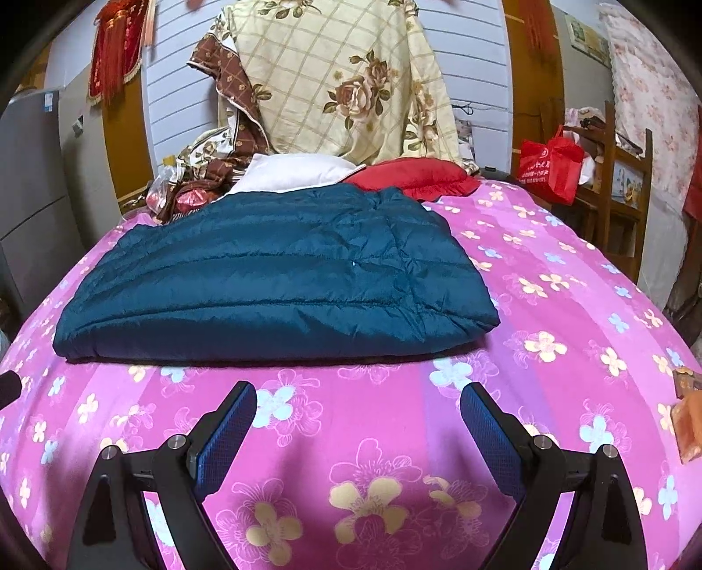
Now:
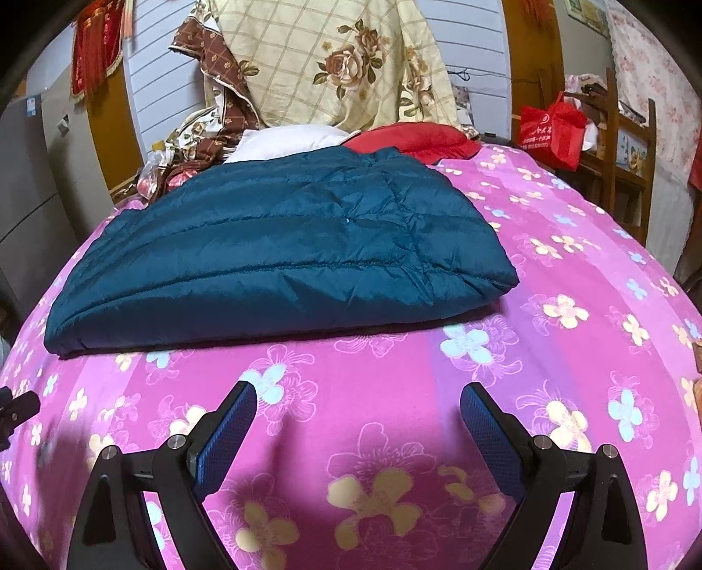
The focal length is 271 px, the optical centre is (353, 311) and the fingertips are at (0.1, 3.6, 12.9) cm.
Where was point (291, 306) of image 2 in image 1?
[303, 337]
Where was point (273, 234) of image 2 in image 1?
[289, 272]
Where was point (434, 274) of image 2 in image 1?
[426, 315]
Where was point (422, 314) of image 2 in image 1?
[414, 348]
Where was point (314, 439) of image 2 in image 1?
[320, 451]
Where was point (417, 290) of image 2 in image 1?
[411, 328]
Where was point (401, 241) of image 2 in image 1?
[399, 284]
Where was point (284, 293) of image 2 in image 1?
[298, 325]
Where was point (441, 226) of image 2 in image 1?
[435, 272]
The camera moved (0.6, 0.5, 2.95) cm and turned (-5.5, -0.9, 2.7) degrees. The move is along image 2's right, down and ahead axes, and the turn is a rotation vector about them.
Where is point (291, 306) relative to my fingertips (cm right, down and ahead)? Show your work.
In image 1: (303, 337)
Lens distortion: small
With the camera's turn undone = (303, 337) rotated by (5.5, 0.9, -2.7) degrees = (308, 313)
Parallax in x = 308 − 291 = 17 px
Pixels from centre = 308 − 353 = -45 px
Depth = (focal length × move right − pixels from centre × move ahead) ÷ parallax = (271 × 0.6 − (-45) × 2.95) ÷ 17 = (162.6 − (-132.75)) ÷ 17 = 295.35 ÷ 17 = 17.4 cm
Right of the camera = (x − centre x) × depth ÷ focal length = (291 − 353) × 17.4 ÷ 271 = -4.0 cm
Down from the camera = (y − centre y) × depth ÷ focal length = (306 − 311) × 17.4 ÷ 271 = -0.3 cm
From the fingertips = (right, down, depth) − fingertips = (-4.0, -0.3, 17.4) − (0.1, 3.6, 12.9) = (-4.1, -3.9, 4.5) cm
Between the fingers? no
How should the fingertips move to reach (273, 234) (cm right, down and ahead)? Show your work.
In image 1: (289, 272)
Lens distortion: too large to triangulate
Depth ≈ 17.3 cm
Right of the camera ≈ -5.4 cm
Down from the camera ≈ -5.2 cm
From the fingertips = (right, down, depth) − fingertips = (-5.4, -5.2, 17.3) − (0.1, 3.6, 12.9) = (-5.5, -8.8, 4.4) cm
Between the fingers? no
